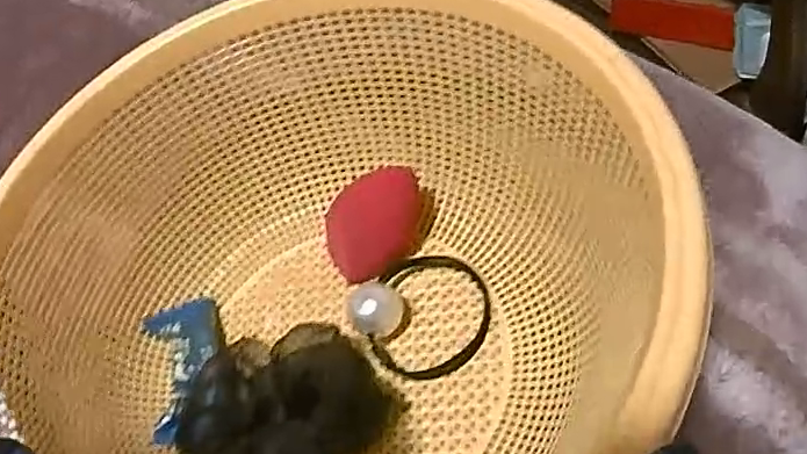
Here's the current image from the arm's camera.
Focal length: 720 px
Q1. how wide the red puff is, in mm? Digits only.
A1. 52

Q2. Checking: how far is the red puff from my camera right now, in mm? Digits only.
A2. 316

